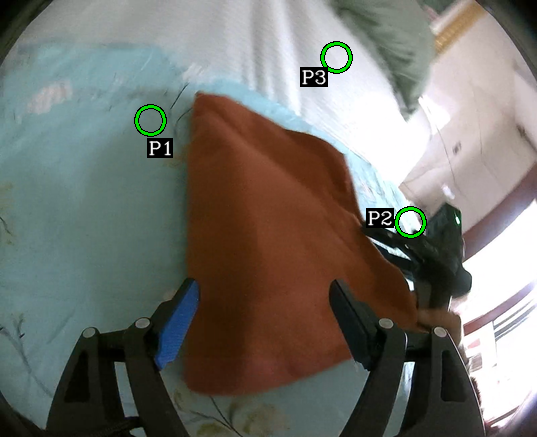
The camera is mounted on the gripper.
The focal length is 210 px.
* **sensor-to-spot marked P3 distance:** 0.30 metres.
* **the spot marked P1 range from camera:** 0.20 metres.
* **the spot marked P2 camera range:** 0.55 metres.
